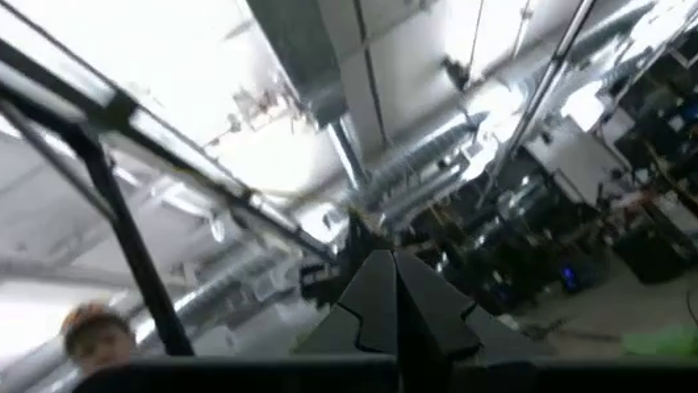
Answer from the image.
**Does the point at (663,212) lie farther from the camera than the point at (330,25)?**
Yes

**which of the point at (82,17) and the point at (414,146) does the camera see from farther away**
The point at (414,146)

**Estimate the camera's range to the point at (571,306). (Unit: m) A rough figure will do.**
4.8 metres

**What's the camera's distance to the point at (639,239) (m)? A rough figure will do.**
4.4 metres

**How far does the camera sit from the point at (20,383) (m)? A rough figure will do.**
3.8 metres

